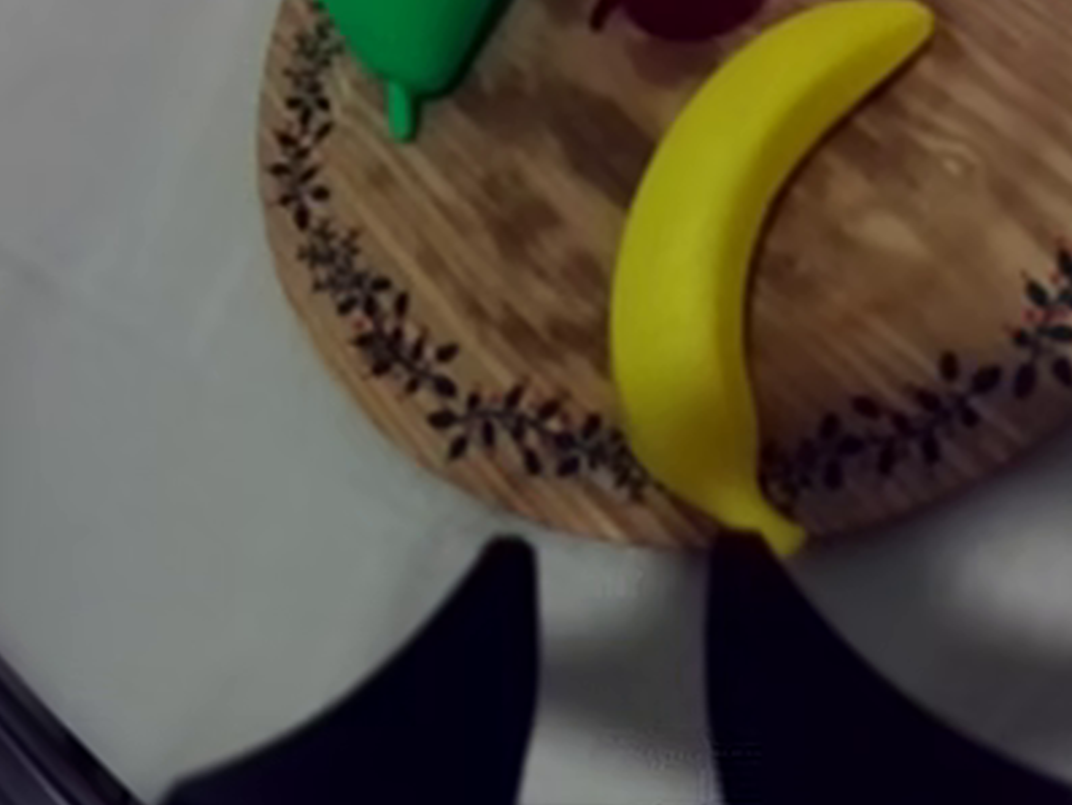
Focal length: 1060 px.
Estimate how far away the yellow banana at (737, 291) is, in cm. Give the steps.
Physical size ≈ 12.5 cm
Endpoints: (685, 499), (808, 12)
Size in the image = √((808 - 685)² + (499 - 12)²) = 502 px
Distance = focal length × physical size / size in the image = 1060 × 12.5 / 502 = 26.4 cm
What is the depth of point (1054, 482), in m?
0.248
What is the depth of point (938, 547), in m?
0.253
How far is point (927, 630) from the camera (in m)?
0.250
